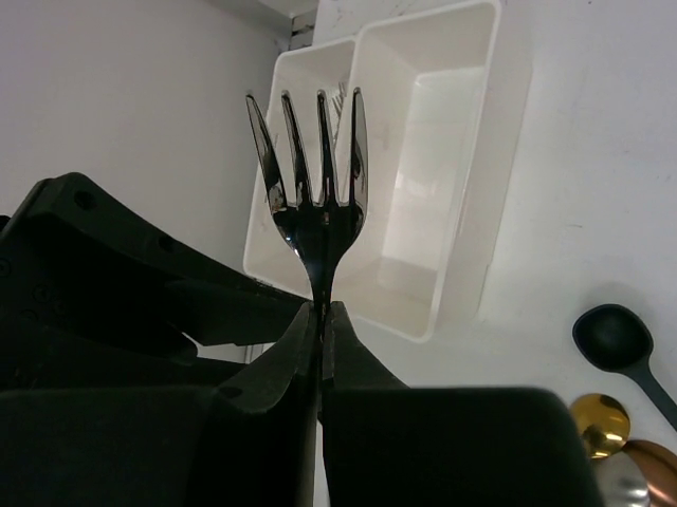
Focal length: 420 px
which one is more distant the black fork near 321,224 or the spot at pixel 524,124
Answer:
I'd go with the spot at pixel 524,124.
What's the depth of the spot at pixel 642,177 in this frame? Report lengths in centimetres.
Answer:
Approximately 30.5 centimetres.
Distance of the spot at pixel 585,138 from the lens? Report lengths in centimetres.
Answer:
Estimated at 33.3 centimetres.
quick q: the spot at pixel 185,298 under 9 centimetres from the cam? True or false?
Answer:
False.
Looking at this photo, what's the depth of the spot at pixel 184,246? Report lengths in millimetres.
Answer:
Roughly 166 millimetres from the viewpoint.
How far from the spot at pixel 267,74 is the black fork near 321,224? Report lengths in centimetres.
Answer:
It comes to 67.7 centimetres.
